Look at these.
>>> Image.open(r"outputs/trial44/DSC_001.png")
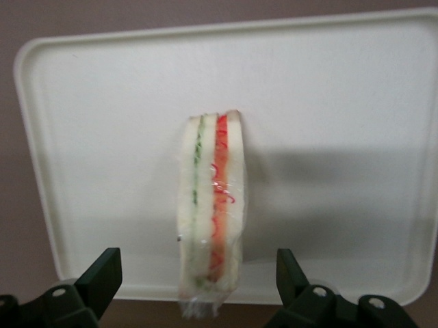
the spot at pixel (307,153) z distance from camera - 24.1 centimeters
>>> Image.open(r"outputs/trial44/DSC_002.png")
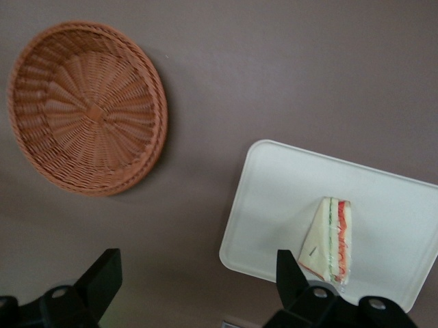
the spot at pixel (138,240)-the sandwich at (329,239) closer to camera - The sandwich at (329,239)
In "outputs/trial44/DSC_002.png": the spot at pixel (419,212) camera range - 46.7 centimeters
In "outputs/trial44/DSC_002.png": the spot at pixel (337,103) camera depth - 45.0 centimeters
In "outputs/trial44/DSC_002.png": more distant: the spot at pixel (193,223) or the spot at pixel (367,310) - The spot at pixel (193,223)
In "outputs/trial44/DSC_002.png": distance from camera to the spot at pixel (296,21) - 43.4 centimeters
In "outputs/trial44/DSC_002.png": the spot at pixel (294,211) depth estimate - 49.3 centimeters
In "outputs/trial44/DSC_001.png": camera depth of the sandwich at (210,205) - 18.9 centimeters
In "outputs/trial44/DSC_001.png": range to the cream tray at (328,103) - 22.9 centimeters
